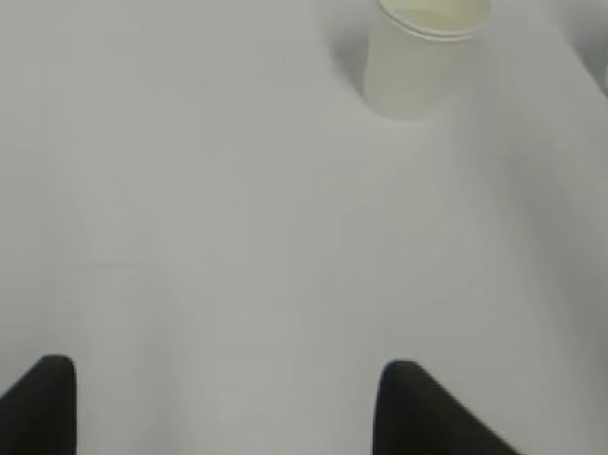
Prompt: Side of the cup with respect to the end effector: left or right?
Response: right

Prompt: Given the gripper's current pointing direction, how far ahead of the fingertips is the cup?
Response: about 397 mm

